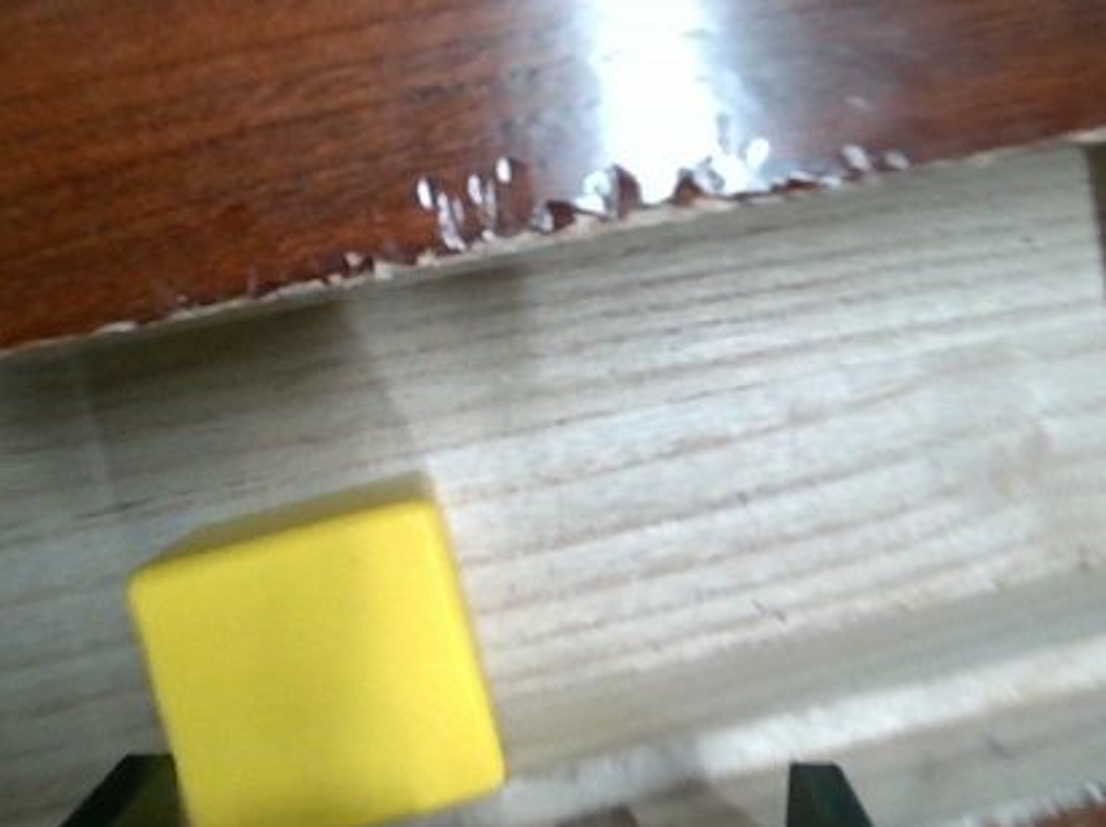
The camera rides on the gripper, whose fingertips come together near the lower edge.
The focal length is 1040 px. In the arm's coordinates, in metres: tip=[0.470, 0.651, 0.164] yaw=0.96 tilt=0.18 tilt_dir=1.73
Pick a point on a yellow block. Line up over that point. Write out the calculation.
Yellow block: at (306, 632)
Where the gripper would land: (492, 787)
Gap right in the picture ~ -0.028 m
Gap up in the picture ~ 0.027 m
Picture right, in the arm's axes = (cos(yaw), sin(yaw)) = (cos(0.96), sin(0.96)) = (0.574, 0.819)
Picture up, in the arm's axes = (-sin(yaw), cos(yaw)) = (-0.819, 0.574)
Move = gap right * picture right + gap up * picture up = -0.028 * (0.574, 0.819) + 0.027 * (-0.819, 0.574) = (-0.038, -0.007) m
Target = tip + move = (0.470, 0.651) + (-0.038, -0.007) = (0.432, 0.644) m
Distance to move = sqrt((-0.038)**2 + (-0.007)**2) = 0.039 m
Already lined up (within 0.02 m)? 0.039 >= 0.02, so no
